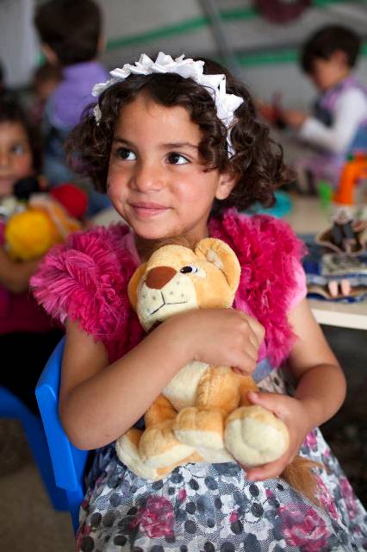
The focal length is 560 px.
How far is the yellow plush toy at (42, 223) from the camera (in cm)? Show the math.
Edges: (5, 248), (63, 207)
Real size: about 15.6 cm
Size in pixels = sqrt((63 - 5)^2 + (248 - 207)^2) = 71 px
Distance from the camera = focal length * real size / size in pixels = 560 * 15.6 / 71 = 123.0 cm
